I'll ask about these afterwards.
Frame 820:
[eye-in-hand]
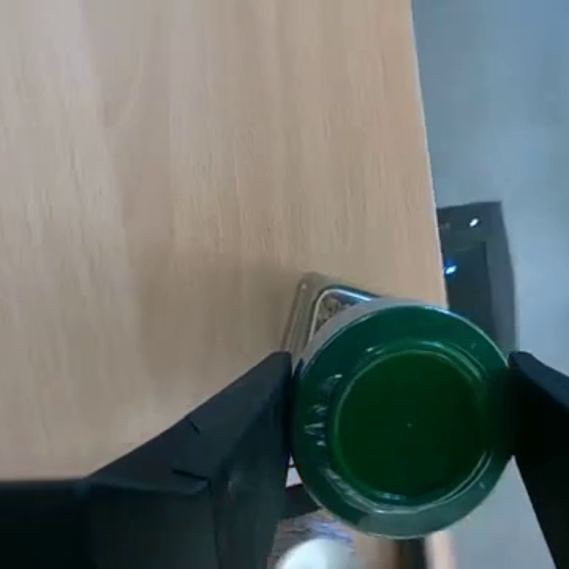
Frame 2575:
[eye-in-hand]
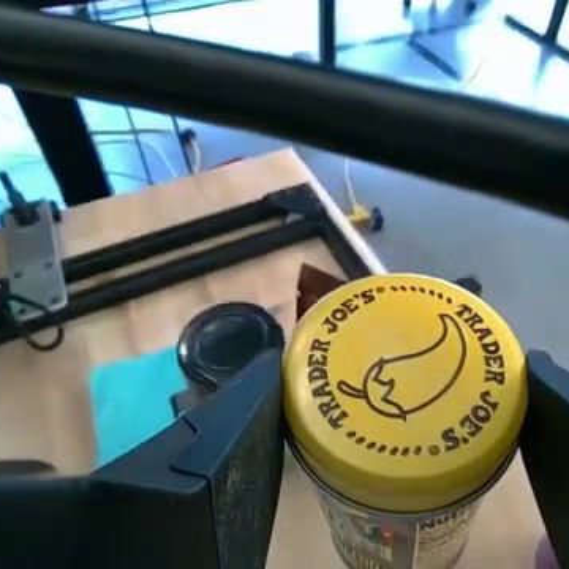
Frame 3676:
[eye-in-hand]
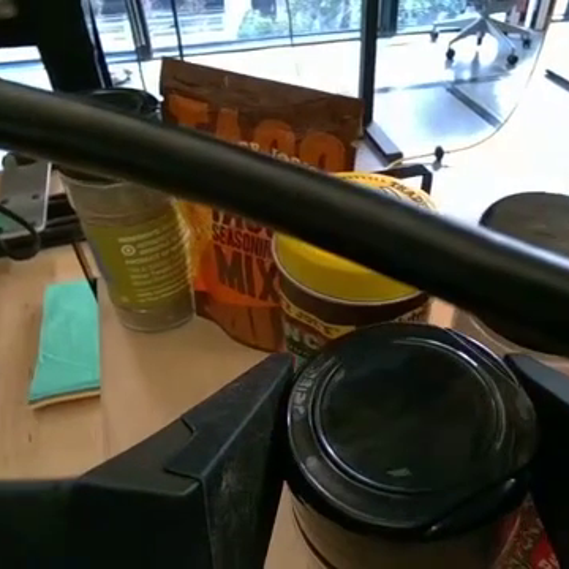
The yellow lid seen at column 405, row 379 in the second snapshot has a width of 4.3 centimetres.
